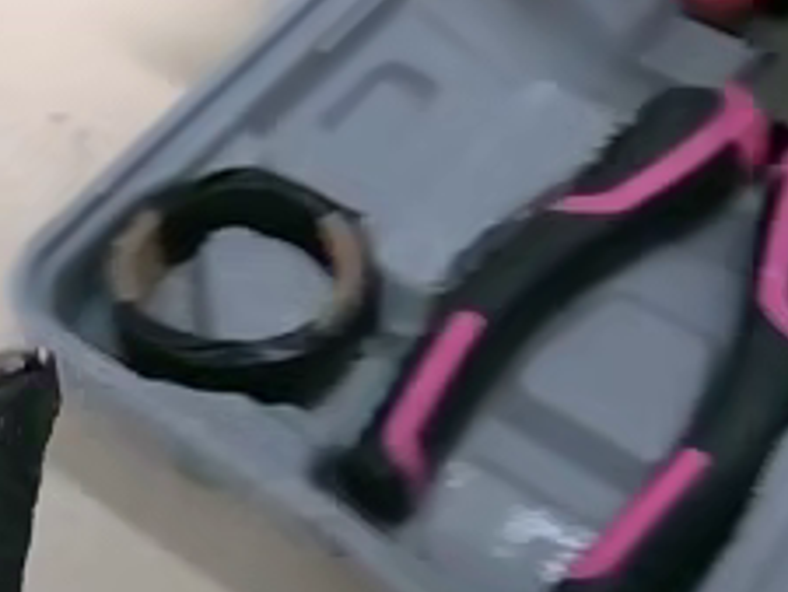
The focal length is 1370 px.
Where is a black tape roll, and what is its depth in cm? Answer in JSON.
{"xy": [288, 366], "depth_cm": 20.5}
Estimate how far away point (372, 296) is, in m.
0.216
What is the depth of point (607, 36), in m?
0.263
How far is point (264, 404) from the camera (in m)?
0.207
